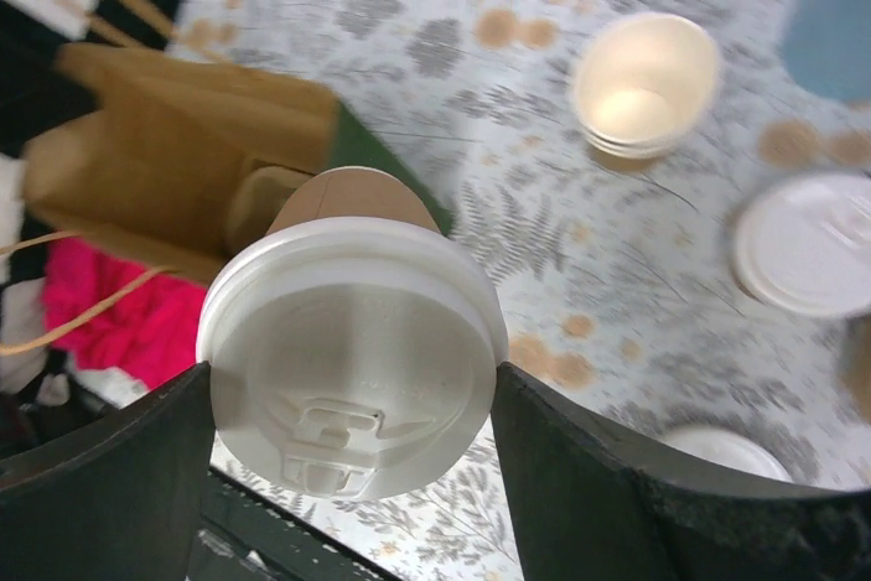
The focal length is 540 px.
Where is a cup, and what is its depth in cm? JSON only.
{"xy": [353, 346], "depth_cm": 13.4}
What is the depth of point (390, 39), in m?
0.549
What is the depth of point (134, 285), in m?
0.584
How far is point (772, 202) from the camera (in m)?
0.333
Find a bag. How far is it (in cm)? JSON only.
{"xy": [141, 176], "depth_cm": 42.2}
